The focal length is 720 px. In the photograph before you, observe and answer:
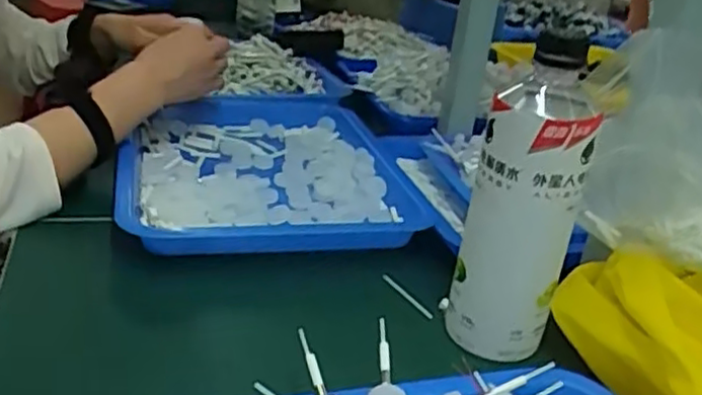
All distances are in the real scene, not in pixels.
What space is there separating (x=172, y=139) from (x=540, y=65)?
1.471 feet

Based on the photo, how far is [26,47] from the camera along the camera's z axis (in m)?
0.876

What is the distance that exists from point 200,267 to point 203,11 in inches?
37.46

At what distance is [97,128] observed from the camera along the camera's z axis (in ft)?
2.116

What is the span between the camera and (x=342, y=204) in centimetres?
66.5

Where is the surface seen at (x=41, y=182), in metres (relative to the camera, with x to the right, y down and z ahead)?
(-0.250, -0.012, 0.571)

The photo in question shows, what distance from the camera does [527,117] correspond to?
1.406 feet

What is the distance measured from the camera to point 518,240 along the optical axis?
0.458 metres

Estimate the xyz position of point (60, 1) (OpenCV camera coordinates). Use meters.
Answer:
(-0.835, -0.563, 2.033)

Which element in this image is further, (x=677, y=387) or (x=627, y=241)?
(x=627, y=241)

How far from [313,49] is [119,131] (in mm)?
484

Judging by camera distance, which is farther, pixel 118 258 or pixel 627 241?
pixel 118 258

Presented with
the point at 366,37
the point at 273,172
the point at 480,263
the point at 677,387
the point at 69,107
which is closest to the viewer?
the point at 677,387

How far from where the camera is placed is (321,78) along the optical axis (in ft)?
3.371

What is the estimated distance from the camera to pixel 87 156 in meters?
0.643

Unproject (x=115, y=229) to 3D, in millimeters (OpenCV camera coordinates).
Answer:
(-181, 25, 546)

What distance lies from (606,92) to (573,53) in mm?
45

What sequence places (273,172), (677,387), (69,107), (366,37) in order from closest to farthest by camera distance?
1. (677,387)
2. (69,107)
3. (273,172)
4. (366,37)

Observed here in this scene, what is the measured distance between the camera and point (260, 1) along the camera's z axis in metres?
1.205

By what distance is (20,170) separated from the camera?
1.841ft

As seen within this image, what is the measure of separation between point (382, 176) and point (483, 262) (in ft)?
0.783

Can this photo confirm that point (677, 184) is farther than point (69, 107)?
No

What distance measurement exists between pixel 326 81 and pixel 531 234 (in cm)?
61.2
